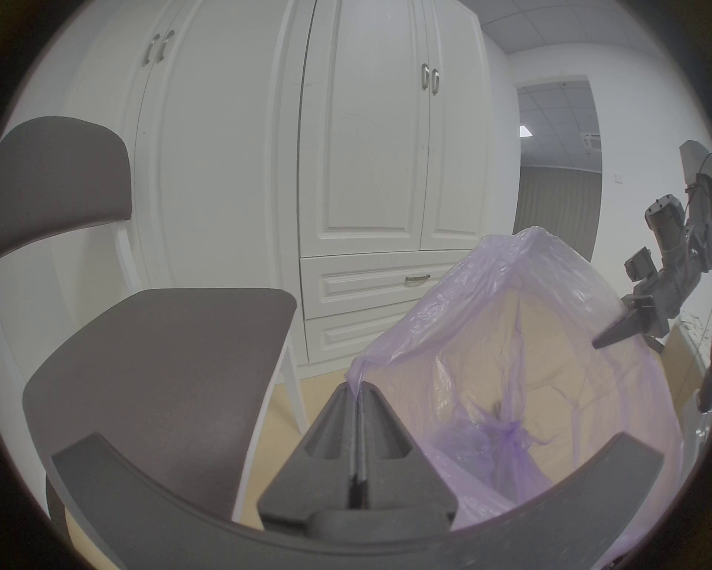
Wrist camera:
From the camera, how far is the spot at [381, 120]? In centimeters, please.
42.1
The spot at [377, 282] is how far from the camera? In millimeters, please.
604
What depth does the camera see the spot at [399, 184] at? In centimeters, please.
51.8
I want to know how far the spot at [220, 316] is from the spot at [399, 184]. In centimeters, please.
54.5
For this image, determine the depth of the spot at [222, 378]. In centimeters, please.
12.6
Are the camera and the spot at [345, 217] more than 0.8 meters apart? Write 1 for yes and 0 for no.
0
